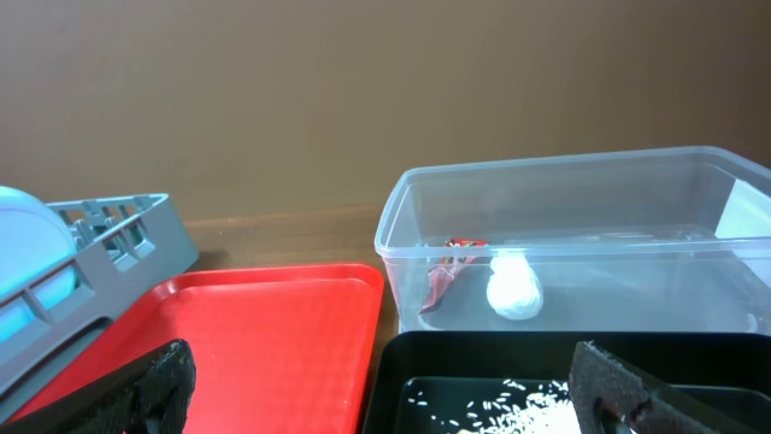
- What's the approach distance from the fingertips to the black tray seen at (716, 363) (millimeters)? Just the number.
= 128
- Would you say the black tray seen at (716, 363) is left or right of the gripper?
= right
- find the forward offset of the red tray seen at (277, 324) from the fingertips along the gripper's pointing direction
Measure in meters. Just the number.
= 0.250
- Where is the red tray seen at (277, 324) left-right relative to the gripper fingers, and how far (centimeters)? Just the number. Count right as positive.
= -11.0
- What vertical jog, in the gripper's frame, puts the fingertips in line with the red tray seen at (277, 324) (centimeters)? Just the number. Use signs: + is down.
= 20.0
